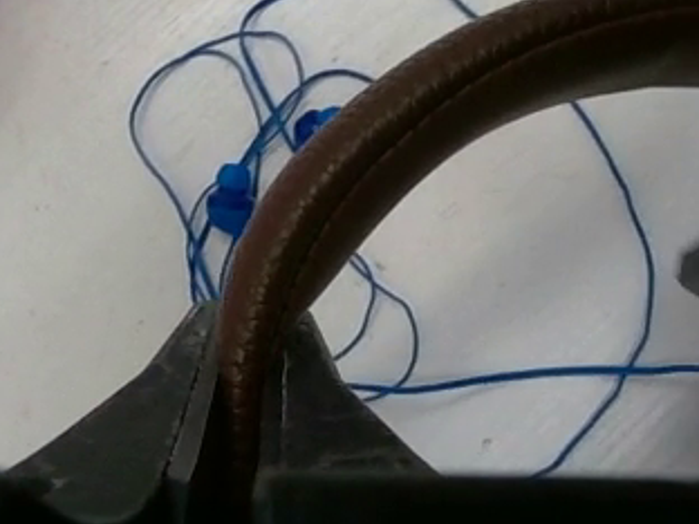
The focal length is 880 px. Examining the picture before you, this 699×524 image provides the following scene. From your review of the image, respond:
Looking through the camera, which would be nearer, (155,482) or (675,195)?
(155,482)

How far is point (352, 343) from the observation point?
11.52 inches

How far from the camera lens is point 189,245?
0.979ft

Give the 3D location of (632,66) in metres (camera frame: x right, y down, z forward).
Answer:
(0.038, -0.027, 0.121)

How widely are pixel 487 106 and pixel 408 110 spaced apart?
12 millimetres

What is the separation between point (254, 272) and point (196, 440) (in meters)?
0.028

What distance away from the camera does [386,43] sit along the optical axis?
0.297 metres

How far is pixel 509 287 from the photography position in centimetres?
29.0

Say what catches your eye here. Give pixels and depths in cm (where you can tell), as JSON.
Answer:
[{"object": "cord", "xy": [227, 195]}, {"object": "brown headband", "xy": [487, 77], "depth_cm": 11.1}]

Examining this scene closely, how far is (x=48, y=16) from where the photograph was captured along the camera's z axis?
309 mm

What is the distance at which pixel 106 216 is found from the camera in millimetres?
303

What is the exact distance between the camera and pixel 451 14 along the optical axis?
29.6cm

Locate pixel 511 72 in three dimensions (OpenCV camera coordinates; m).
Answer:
(0.021, -0.024, 0.113)

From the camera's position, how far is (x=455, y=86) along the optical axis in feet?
0.361

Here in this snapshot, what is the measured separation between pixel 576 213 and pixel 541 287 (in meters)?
0.027

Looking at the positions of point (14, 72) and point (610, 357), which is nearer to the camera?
point (610, 357)

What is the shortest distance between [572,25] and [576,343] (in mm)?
188

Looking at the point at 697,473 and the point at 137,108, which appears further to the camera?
the point at 137,108
